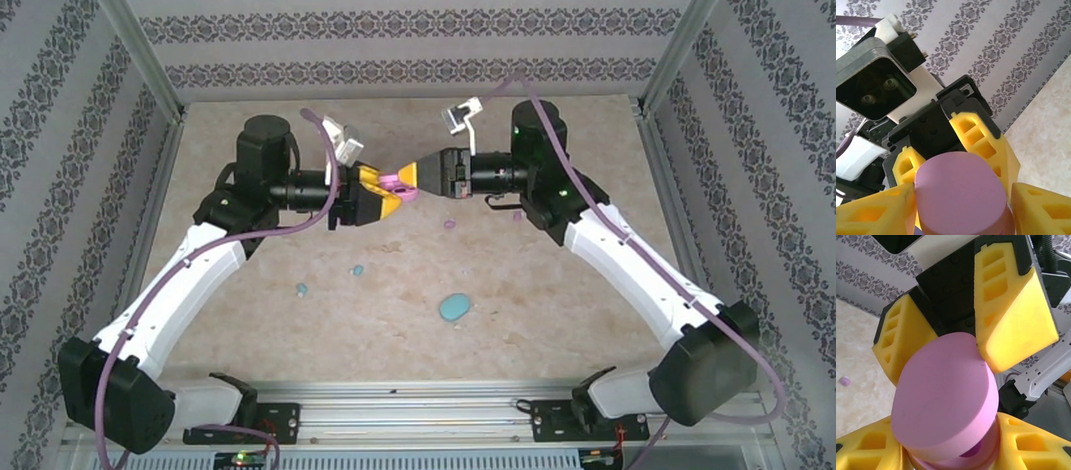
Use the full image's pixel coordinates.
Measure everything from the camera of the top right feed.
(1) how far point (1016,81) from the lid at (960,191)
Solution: Roughly 68.9 cm in a straight line.
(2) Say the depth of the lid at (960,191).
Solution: Looks like 8.4 cm.
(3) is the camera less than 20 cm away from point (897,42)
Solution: Yes
